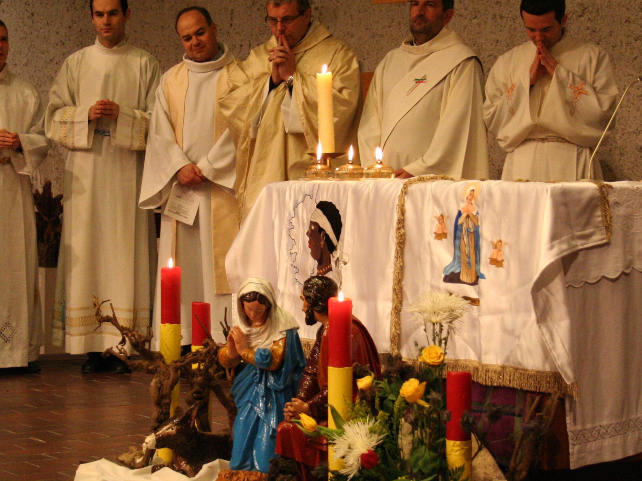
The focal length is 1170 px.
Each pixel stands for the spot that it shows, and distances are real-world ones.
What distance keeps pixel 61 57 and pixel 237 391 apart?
6.40 meters

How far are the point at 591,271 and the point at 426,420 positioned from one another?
789mm

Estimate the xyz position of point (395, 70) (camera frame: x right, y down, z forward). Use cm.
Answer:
(38, -87, 602)

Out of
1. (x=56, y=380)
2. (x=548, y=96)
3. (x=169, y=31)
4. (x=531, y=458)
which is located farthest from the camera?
(x=169, y=31)

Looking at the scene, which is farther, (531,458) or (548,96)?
(548,96)

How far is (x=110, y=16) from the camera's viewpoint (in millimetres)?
7419

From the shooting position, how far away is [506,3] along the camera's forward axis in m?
7.07

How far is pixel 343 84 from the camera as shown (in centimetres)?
629

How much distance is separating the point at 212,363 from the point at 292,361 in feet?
1.18

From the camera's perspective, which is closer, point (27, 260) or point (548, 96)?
point (548, 96)

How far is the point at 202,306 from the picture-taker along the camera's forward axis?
15.4ft

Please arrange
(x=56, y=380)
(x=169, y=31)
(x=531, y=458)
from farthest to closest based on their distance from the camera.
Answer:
(x=169, y=31), (x=56, y=380), (x=531, y=458)

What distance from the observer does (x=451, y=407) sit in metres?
3.49

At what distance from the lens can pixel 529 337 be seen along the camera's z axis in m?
3.86

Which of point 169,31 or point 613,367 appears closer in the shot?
point 613,367

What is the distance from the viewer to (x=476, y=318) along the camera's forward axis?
4.07 meters

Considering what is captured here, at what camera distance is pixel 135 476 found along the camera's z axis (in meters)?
4.41

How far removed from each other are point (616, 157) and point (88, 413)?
3.20m

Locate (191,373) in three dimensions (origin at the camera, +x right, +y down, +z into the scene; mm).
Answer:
(-498, 512, 4516)

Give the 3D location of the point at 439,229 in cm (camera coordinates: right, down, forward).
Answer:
(42, -4, 424)

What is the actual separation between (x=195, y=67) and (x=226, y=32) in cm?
166

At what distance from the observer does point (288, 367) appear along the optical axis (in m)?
4.27

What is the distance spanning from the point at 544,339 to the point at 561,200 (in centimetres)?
45
